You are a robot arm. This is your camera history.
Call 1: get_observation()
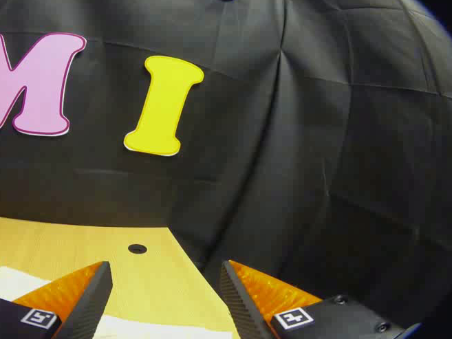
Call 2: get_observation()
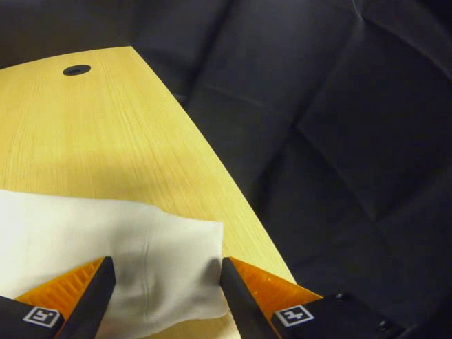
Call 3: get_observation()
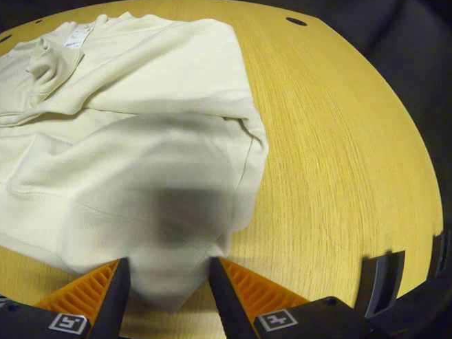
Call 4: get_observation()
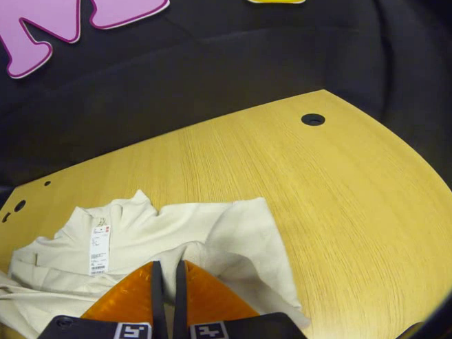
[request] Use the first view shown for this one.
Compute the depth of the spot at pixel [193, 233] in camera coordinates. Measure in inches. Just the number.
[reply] 30.1
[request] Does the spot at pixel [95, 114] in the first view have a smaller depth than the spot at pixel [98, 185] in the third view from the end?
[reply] No.
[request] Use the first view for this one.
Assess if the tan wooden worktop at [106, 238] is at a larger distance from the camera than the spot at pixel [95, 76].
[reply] Yes.
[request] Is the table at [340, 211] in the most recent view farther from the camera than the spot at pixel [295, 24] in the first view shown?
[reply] No.
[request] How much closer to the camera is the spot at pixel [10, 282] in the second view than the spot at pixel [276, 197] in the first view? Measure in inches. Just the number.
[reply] 25.5
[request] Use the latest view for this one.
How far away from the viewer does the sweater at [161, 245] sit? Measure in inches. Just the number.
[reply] 11.4
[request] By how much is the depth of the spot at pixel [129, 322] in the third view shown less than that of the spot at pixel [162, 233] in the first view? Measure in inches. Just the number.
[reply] 22.7
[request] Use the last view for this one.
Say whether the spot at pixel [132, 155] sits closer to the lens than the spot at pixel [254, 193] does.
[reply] No.
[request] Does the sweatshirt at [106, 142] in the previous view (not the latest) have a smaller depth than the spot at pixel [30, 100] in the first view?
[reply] Yes.
